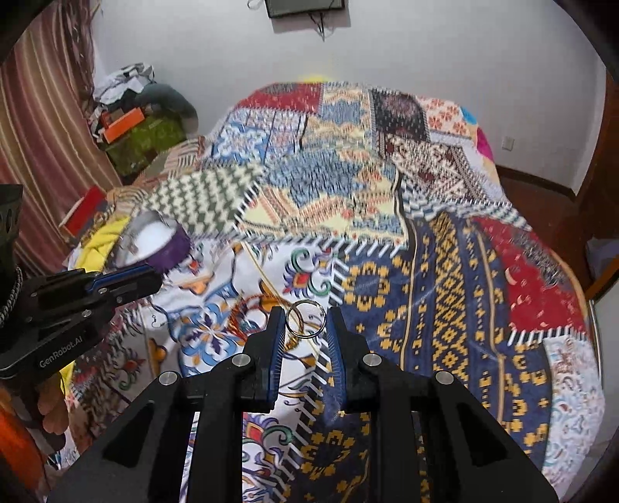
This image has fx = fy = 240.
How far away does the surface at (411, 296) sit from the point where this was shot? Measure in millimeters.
180 mm
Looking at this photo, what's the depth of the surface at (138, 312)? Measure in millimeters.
207 mm
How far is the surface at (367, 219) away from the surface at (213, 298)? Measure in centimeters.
17.2 cm
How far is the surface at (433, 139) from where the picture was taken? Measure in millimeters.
466 mm
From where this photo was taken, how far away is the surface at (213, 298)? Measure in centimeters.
22.0 cm
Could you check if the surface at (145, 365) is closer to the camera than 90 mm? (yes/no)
no
